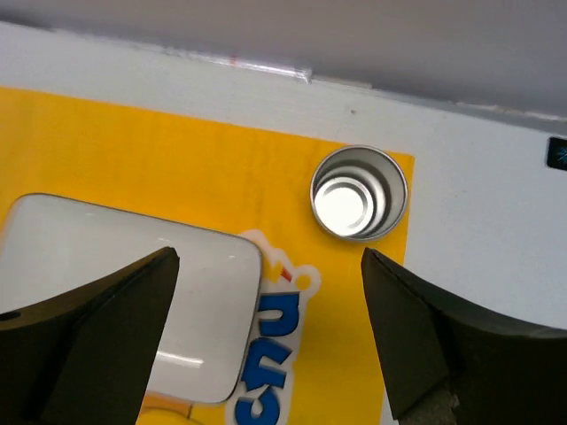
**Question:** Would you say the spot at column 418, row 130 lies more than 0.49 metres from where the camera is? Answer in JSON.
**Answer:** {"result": false}

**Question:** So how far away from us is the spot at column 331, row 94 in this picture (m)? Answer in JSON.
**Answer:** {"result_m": 0.370}

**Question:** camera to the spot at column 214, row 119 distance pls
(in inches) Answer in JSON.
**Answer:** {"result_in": 14.5}

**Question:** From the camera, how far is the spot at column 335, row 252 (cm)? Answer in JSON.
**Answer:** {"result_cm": 35.0}

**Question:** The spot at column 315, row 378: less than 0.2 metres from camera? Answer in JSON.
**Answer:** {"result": false}

